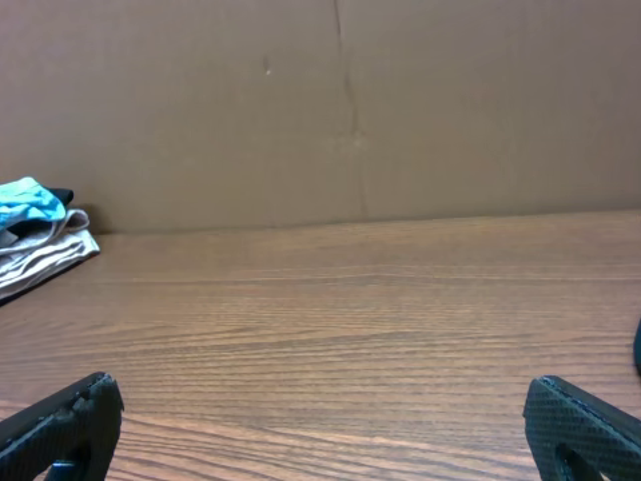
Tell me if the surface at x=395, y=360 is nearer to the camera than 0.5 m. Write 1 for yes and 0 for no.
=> 1
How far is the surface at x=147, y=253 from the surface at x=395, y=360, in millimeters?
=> 457 mm
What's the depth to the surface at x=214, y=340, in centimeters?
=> 44.2 cm
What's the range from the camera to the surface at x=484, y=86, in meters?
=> 0.521 m
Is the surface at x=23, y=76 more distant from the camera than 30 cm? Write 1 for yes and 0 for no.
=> 1
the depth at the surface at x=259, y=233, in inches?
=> 26.6 in
